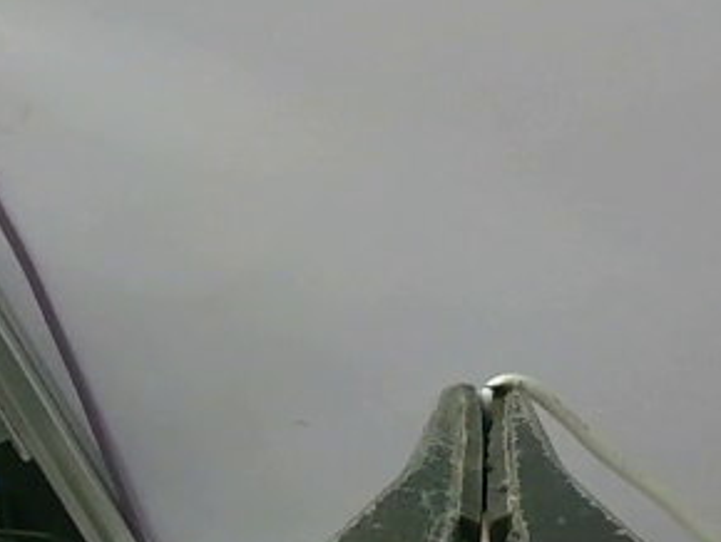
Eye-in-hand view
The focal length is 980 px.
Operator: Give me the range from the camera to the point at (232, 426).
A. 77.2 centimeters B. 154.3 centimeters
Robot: A
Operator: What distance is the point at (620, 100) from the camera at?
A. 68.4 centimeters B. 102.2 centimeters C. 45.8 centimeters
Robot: A
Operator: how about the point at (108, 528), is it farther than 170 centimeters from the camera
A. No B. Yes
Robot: A
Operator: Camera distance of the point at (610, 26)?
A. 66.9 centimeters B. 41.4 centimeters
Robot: A
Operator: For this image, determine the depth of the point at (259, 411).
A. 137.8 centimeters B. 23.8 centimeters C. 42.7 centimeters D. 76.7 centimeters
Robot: D
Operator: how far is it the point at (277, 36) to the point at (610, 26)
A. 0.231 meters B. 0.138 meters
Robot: A
